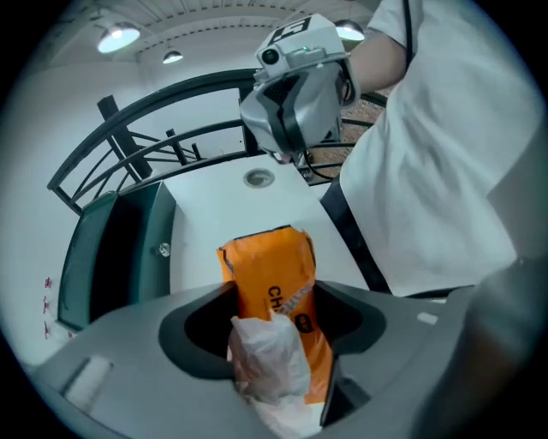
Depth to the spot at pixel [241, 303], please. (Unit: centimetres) 7.5
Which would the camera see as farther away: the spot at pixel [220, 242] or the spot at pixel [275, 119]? spot at pixel [220, 242]
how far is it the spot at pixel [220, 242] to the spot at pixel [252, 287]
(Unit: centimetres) 14.5
